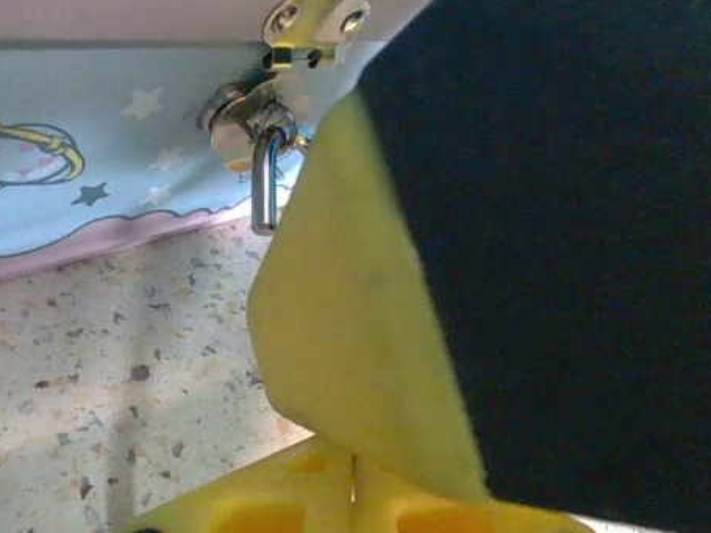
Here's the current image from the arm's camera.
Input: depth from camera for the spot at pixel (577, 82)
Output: 41 mm
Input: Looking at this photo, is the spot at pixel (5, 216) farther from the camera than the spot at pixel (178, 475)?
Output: no
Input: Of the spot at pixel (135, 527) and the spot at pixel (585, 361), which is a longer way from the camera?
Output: the spot at pixel (135, 527)
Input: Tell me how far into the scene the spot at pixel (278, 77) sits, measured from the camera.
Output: 98 mm
